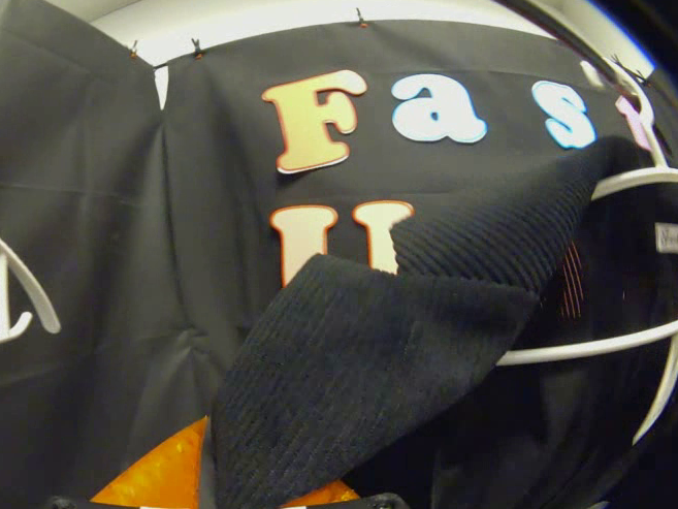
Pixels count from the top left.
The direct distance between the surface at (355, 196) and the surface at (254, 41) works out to 70.5 centimeters.
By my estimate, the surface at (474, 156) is 72.5 centimeters from the camera.
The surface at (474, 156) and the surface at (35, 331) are 99.1 centimeters apart.
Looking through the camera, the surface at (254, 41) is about 85.3 centimeters away.
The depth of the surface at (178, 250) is 78.3 centimeters.
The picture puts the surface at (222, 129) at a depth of 81.1 centimeters.
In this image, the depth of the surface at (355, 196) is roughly 73.0 centimeters.
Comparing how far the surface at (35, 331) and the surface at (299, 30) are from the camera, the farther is the surface at (299, 30).
